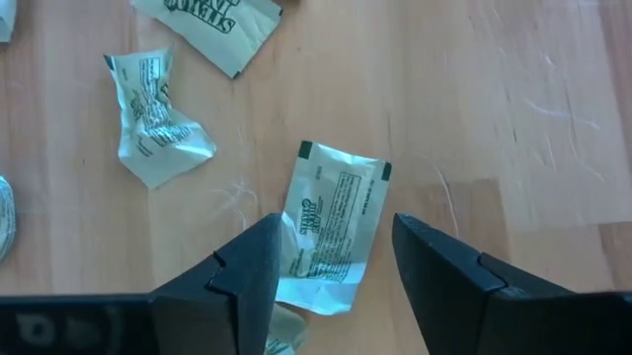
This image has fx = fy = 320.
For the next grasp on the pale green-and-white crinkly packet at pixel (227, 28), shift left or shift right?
left
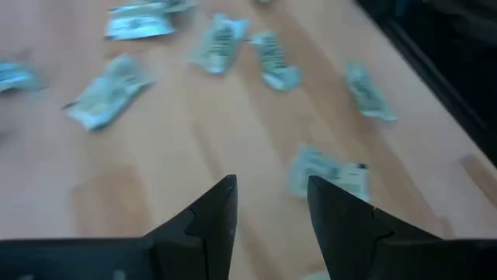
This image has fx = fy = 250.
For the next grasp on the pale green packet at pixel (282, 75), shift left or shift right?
right
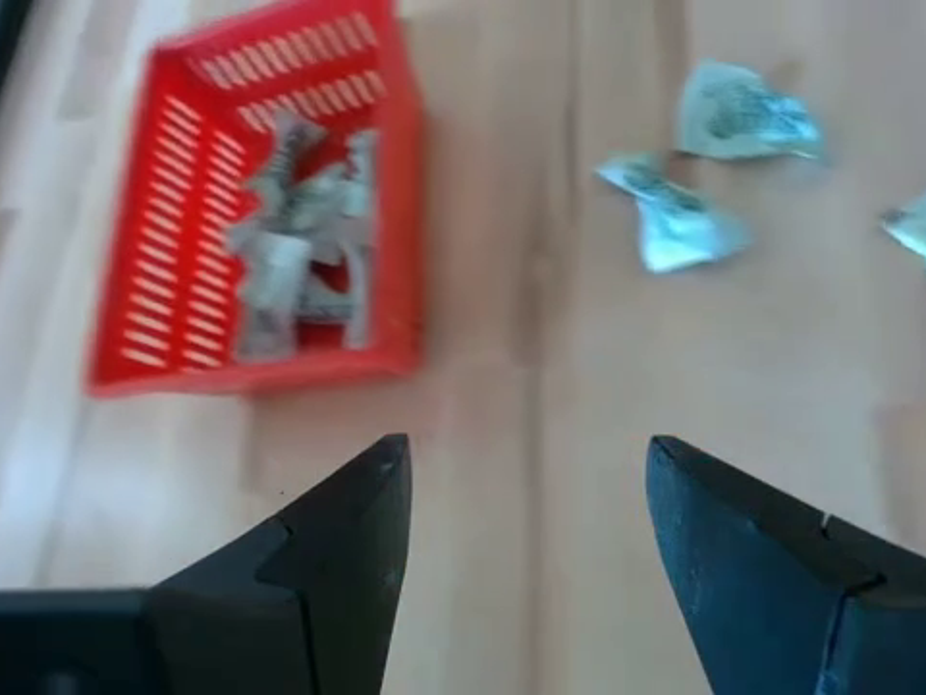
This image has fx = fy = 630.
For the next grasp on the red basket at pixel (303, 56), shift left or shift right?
left
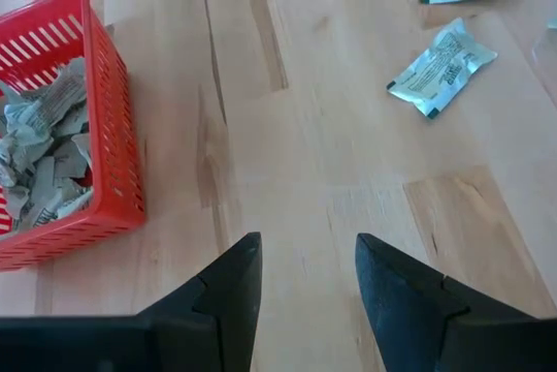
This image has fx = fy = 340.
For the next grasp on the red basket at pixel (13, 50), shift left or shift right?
left
